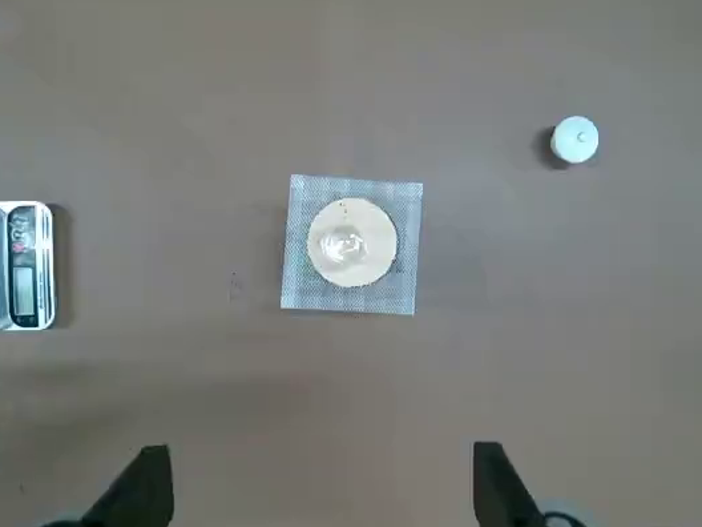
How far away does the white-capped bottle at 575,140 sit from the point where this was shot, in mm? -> 571mm
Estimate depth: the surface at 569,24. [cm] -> 60.4cm
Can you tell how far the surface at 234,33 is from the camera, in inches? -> 23.9in
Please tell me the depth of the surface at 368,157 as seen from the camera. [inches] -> 23.9in
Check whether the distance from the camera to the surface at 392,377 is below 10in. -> No
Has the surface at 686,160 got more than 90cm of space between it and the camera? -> No
